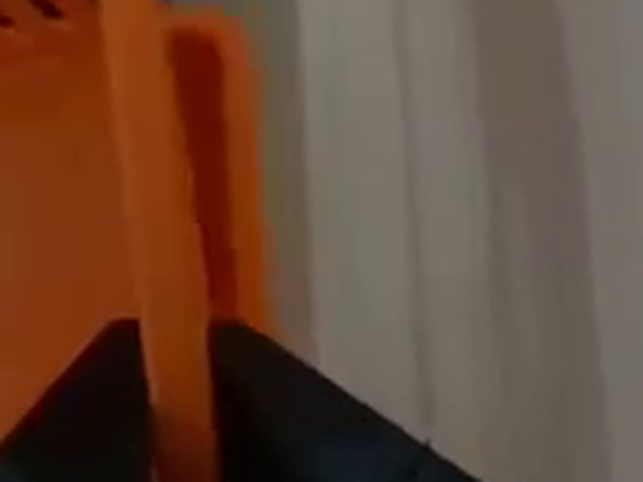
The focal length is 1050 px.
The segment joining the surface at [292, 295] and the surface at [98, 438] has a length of 263 mm.
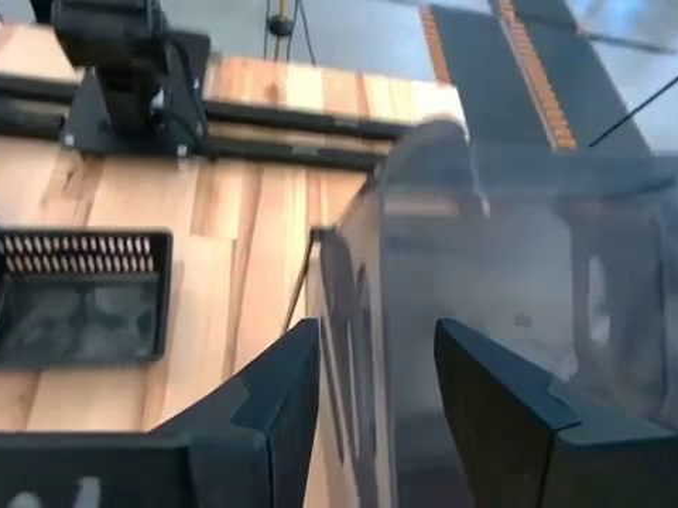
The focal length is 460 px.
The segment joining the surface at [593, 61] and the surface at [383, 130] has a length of 2563 mm.
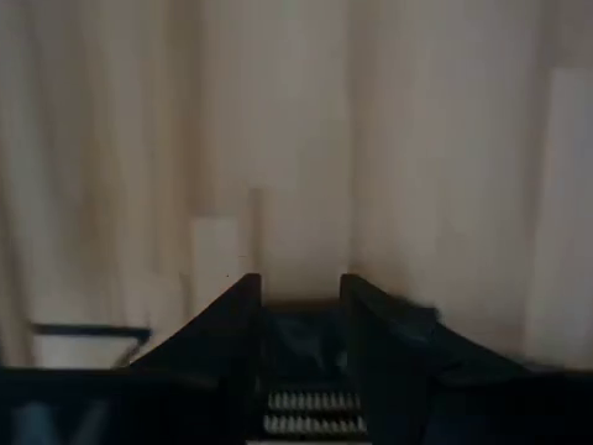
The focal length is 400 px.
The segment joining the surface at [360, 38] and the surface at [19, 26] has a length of 278 mm.
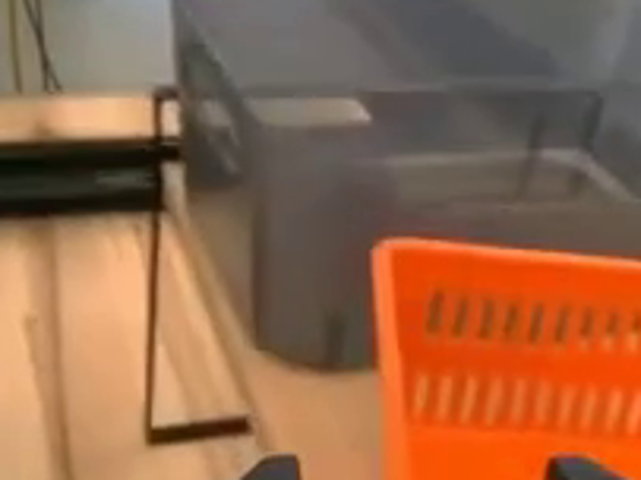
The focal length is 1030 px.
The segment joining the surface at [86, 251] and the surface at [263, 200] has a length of 360 mm.
